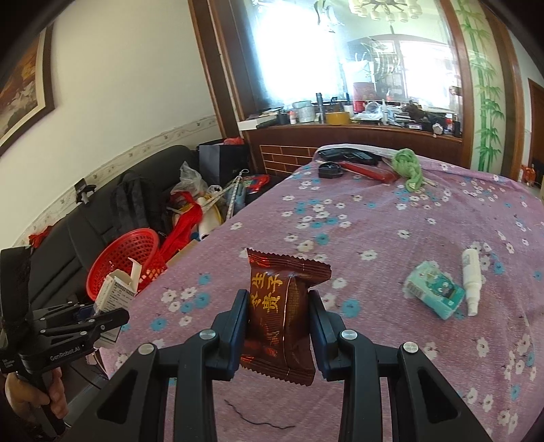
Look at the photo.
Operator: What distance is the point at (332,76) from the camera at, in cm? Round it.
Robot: 78 centimeters
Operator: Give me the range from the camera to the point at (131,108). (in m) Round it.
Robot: 0.97 meters
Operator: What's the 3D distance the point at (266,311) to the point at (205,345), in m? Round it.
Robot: 0.03 meters
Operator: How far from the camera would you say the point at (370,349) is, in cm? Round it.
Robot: 6 centimeters
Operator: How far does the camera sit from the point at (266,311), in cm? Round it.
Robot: 9 centimeters
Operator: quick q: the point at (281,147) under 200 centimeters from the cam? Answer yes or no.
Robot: yes
